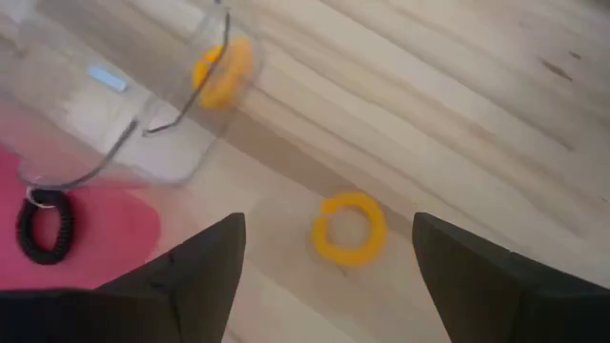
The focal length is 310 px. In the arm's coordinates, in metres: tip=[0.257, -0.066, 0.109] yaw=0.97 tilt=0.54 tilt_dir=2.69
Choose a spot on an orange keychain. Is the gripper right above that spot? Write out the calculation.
Orange keychain: pixel (348, 227)
Where the gripper would land: (332, 226)
Error right in the picture ≈ 0.013 m
Error up in the picture ≈ -0.001 m
Picture right, in the arm's axes = (cos(yaw), sin(yaw)) = (cos(0.97), sin(0.97)) = (0.565, 0.825)
Picture up, in the arm's axes = (-sin(yaw), cos(yaw)) = (-0.825, 0.565)
Move = error right × picture right + error up × picture up = 0.013 × (0.565, 0.825) + (-0.001) × (-0.825, 0.565) = (0.008, 0.010) m
Goal = tip + move = (0.257, -0.066) + (0.008, 0.010) = (0.265, -0.056) m
Length of the move = √(0.008² + 0.010²) = 0.013 m
Lined up (within 0.02 m)? 0.013 < 0.02, so yes
